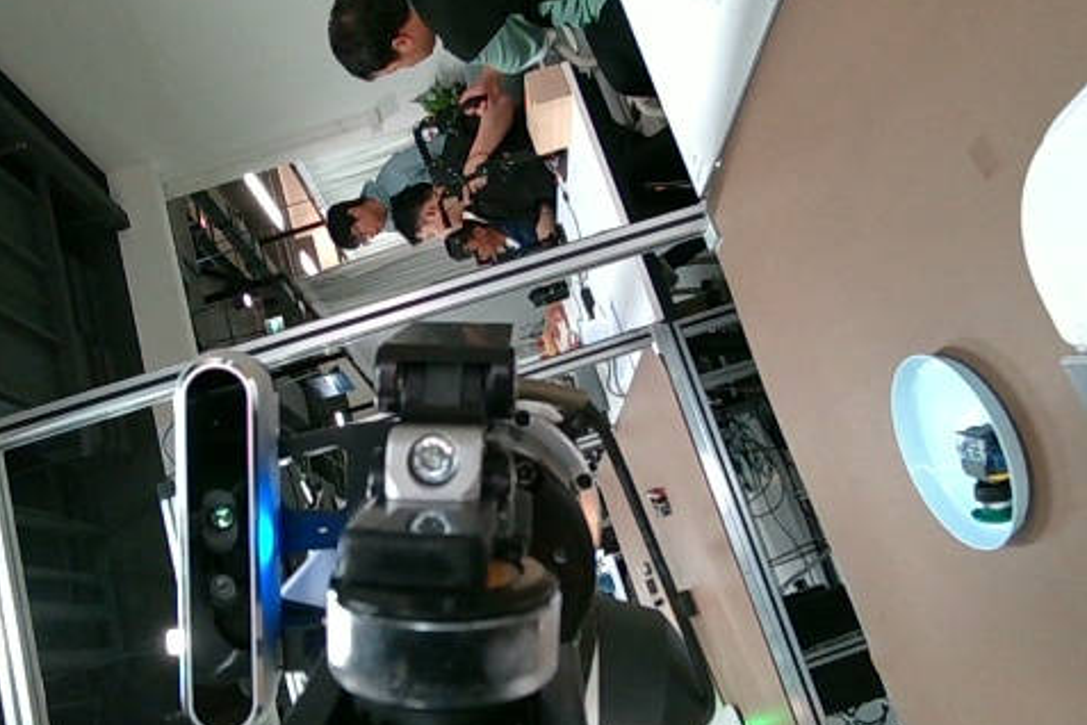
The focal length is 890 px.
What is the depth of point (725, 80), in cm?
111.0
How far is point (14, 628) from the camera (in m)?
1.26
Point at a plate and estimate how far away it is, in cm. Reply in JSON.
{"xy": [940, 395], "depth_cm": 79.3}
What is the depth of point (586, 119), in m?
2.21
